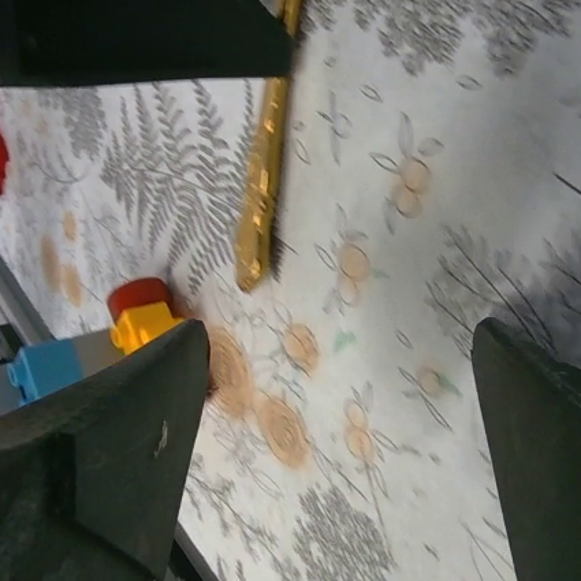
<question>After going 5.4 inches forward, am I still short of the golden fork?</question>
<answer>no</answer>
<question>What lateral correction lines the TCP up with the golden fork in inches?</question>
<answer>1.1 inches to the left</answer>
